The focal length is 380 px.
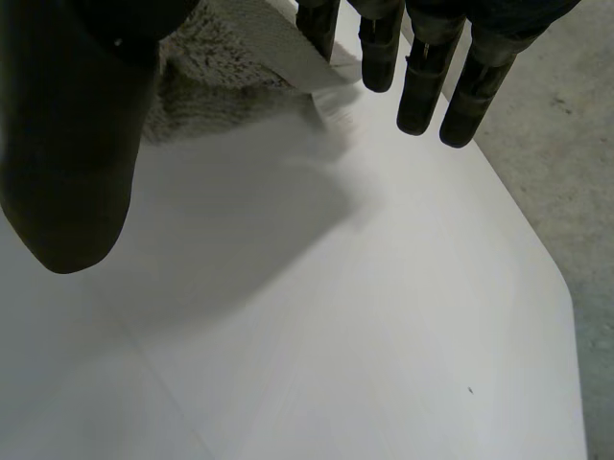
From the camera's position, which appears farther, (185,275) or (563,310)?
(563,310)

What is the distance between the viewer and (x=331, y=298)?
7.17 inches

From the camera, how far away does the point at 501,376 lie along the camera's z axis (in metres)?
0.264

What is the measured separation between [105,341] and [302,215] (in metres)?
0.109

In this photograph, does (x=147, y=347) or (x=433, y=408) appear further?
(x=433, y=408)

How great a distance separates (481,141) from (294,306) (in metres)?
0.481

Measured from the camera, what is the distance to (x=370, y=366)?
18.1cm

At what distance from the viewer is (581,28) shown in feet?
1.448

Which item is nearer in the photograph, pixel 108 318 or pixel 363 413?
pixel 108 318

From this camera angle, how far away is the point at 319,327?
170 mm

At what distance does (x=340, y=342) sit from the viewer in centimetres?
17.4

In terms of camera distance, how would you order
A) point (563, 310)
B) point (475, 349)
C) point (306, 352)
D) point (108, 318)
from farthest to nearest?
1. point (563, 310)
2. point (475, 349)
3. point (306, 352)
4. point (108, 318)

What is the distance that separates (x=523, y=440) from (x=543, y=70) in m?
0.436

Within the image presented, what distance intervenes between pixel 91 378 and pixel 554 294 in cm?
51.1

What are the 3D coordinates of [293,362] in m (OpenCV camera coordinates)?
(-0.004, 0.056, 0.154)

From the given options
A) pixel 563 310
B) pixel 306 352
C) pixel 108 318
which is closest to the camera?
pixel 108 318

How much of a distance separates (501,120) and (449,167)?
0.589 feet

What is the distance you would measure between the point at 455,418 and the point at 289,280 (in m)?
0.126

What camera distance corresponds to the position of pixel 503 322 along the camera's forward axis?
307mm

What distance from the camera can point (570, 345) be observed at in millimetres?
422

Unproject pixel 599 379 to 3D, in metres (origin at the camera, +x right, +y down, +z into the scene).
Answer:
(0.452, 0.233, 0.573)

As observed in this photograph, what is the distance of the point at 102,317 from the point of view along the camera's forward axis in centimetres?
11.4

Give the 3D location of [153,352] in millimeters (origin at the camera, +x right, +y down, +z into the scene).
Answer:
(-48, 40, 120)
